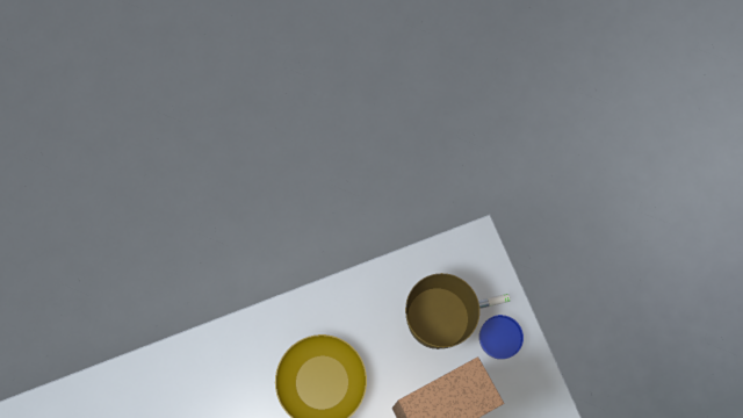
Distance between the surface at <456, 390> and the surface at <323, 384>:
24.3 centimetres
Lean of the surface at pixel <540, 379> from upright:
90 degrees
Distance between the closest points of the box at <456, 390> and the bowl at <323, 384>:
3.5 centimetres
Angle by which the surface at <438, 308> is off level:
0 degrees
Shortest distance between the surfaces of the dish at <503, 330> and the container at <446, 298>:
1.5 centimetres
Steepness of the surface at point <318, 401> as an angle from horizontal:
0 degrees
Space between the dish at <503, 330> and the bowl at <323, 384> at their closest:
14.6 centimetres
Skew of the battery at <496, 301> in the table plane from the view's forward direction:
75 degrees
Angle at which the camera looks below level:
74 degrees
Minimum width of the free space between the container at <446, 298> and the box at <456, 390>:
2.6 centimetres
